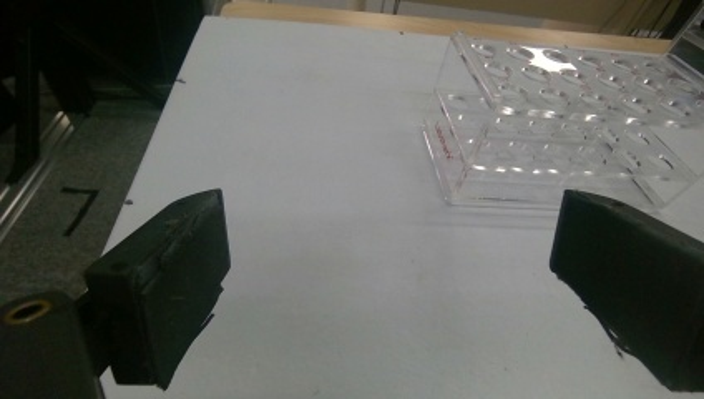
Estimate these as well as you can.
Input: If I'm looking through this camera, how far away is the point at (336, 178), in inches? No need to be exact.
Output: Approx. 9 inches.
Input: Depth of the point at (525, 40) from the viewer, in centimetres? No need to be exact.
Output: Approx. 47 centimetres.
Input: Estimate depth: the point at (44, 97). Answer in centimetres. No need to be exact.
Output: Approx. 124 centimetres.
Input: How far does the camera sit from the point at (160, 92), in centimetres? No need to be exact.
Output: Approx. 128 centimetres.
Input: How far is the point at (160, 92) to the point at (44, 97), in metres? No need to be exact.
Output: Approx. 0.39 metres.
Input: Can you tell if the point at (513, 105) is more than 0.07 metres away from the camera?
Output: Yes.
